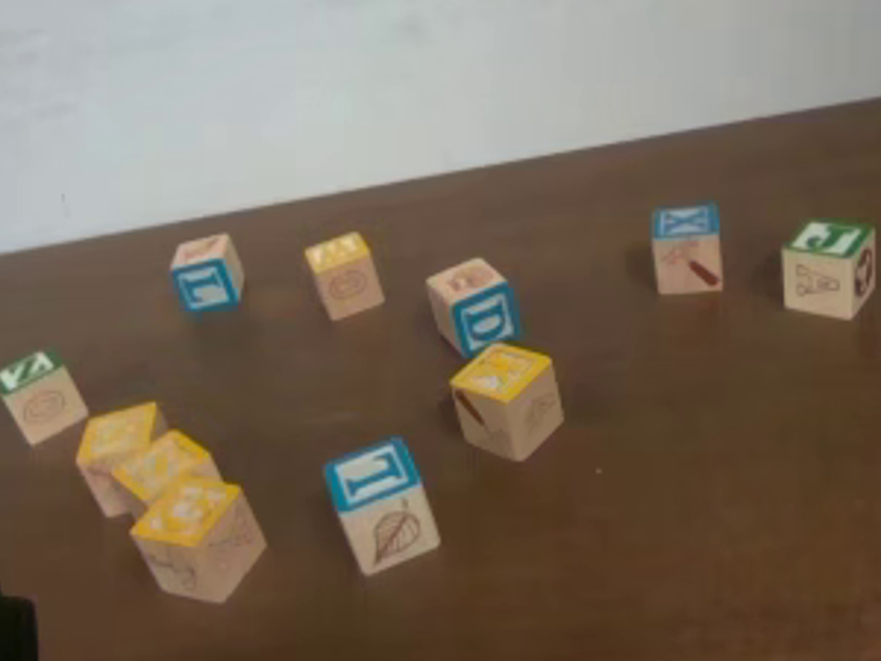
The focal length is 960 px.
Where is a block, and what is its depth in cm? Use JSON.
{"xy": [377, 492], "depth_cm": 32.9}
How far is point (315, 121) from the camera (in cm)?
62.3
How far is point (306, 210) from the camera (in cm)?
63.4
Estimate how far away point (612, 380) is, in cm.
40.6
